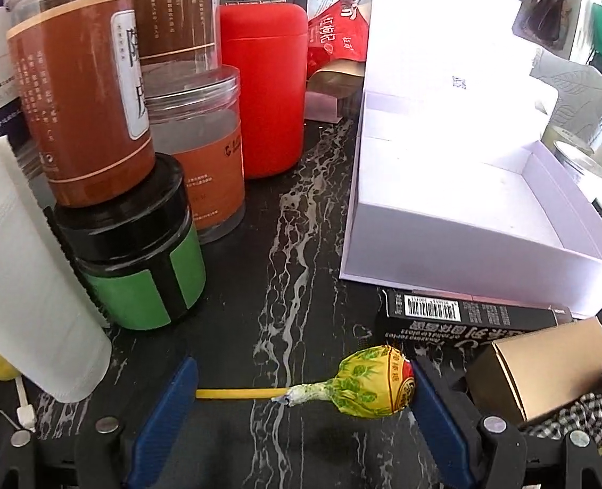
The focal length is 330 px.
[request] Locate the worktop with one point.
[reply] (298,240)
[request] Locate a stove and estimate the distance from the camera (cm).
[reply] can't see any stove
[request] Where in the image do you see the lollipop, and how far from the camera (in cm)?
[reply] (372,382), 9.2 centimeters
